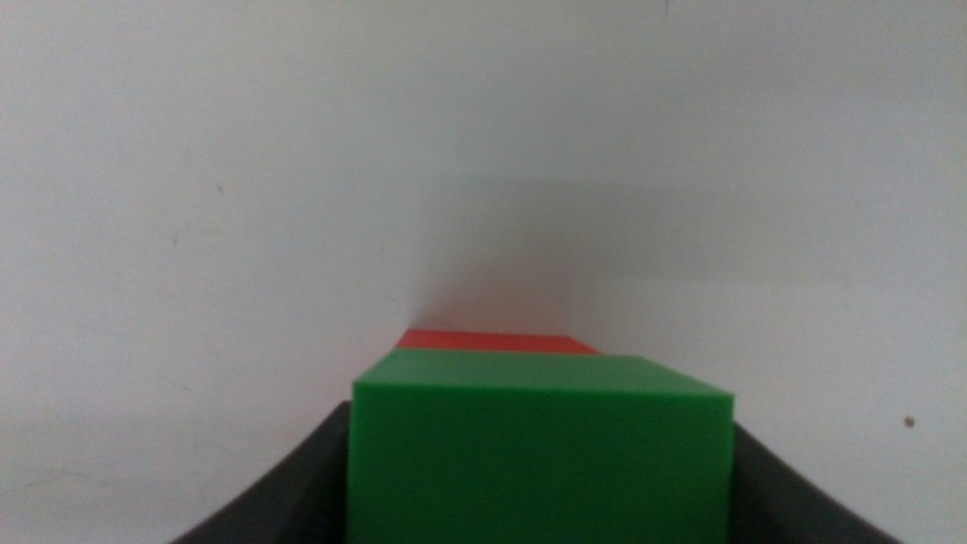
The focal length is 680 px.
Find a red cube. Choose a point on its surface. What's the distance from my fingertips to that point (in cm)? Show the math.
Where the fingertips would meet: pixel (521, 453), depth ~ 11.9 cm
Red cube: pixel (499, 340), depth ~ 19.6 cm
Forward = object depth - fingertip depth = 19.6 - 11.9 = 7.7 cm
Right of the fingertips ~ -0.2 cm
Down from the fingertips ~ -1.2 cm
Straight-line distance = sqrt(forward**2 + right**2 + down**2) = sqrt(7.7**2 + (-0.2)**2 + (-1.2)**2) = 7.8 cm
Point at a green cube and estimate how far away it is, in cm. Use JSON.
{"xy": [540, 445], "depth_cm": 9.6}
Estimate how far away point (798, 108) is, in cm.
20.7
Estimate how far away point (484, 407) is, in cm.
9.6
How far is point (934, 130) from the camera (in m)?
0.209
